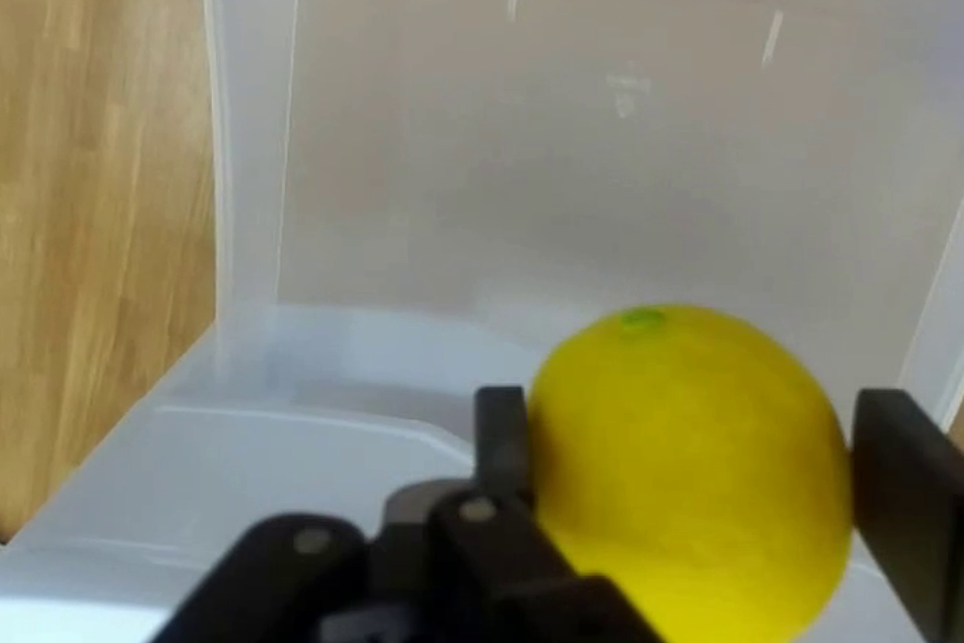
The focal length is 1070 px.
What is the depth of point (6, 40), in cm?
53.3
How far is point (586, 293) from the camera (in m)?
0.385
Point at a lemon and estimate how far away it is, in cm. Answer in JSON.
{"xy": [688, 452], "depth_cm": 15.4}
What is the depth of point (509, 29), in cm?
34.4
